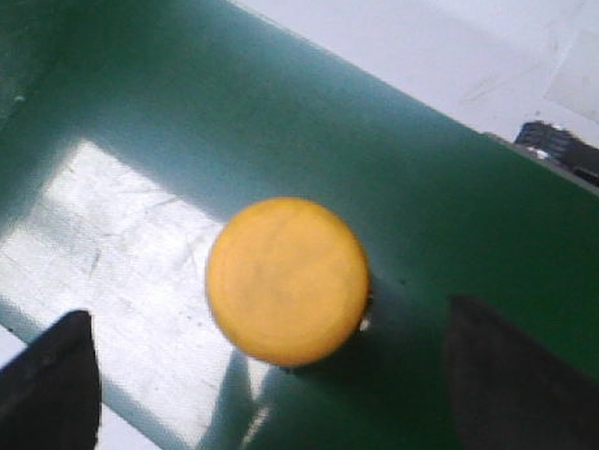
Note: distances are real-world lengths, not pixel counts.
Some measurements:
**Measure how far the point at (29, 352) and the point at (350, 255) are from each other.**
The real-world distance between the point at (29, 352) and the point at (350, 255) is approximately 7.6 cm.

**Given the point at (65, 416) and the point at (542, 124), return the one farther from the camera.**
Of the point at (65, 416) and the point at (542, 124), the more distant from the viewpoint is the point at (542, 124).

**How far would I have to move to get from the point at (542, 124) to the point at (368, 174) in a straight line?**
The direct distance between the point at (542, 124) and the point at (368, 174) works out to 7.8 cm.

**The point at (368, 174) or the point at (29, 352), which one's closer?**
In the comparison between the point at (29, 352) and the point at (368, 174), the closer to the camera is the point at (29, 352).

**Quick one: the point at (125, 64) or the point at (350, 255), which is farther out from the camera?**
Depth comparison of the point at (350, 255) and the point at (125, 64): the farther is the point at (125, 64).

**Next, the distance between the point at (1, 59) and the point at (125, 64).**
Going straight from the point at (1, 59) to the point at (125, 64) covers 5.1 cm.

**From the camera, how far is the point at (1, 59)?**
From the viewpoint of this photo, the point at (1, 59) is 24.6 cm away.

